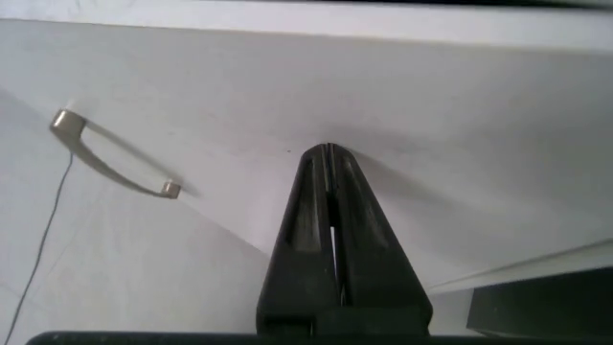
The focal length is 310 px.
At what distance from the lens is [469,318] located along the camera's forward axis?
2.560ft

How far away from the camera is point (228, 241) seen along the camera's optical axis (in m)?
0.948

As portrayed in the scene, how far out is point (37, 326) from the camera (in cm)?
95.7

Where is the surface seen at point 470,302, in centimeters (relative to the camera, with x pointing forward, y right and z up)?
(78.6, 41.8, -33.1)

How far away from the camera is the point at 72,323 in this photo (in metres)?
0.945

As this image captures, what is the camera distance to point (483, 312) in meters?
0.726

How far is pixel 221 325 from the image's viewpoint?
0.875m

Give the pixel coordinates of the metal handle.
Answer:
[102, 169]

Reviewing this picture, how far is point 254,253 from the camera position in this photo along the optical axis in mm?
926

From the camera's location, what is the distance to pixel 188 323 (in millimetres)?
887
